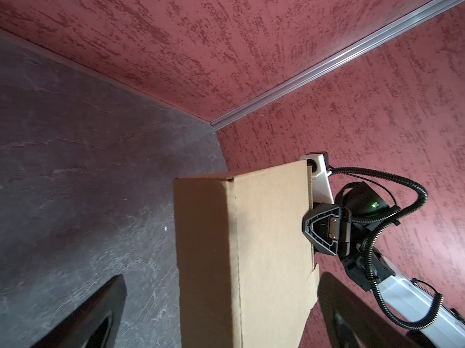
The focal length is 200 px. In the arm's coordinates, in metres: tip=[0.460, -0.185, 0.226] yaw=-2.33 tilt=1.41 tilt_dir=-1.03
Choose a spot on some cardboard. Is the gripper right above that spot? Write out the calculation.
Cardboard: at (250, 276)
Going straight down, the gripper lands at: (9, 333)
Offset right in the image ≈ 0.024 m
Offset up in the image ≈ 0.010 m
Image right, in the arm's axes = (cos(yaw), sin(yaw)) = (cos(-2.33), sin(-2.33)) = (-0.688, -0.725)
Image up, in the arm's axes = (-sin(yaw), cos(yaw)) = (0.725, -0.688)
Move = offset right × image right + offset up × image up = 0.024 × (-0.688, -0.725) + 0.010 × (0.725, -0.688) = (-0.009, -0.024) m
New position = tip + move = (0.460, -0.185) + (-0.009, -0.024) = (0.451, -0.209) m
Length of the move = √((-0.009)² + (-0.024)²) = 0.026 m
Lined up (within 0.02 m)? 0.026 ≥ 0.02, so no
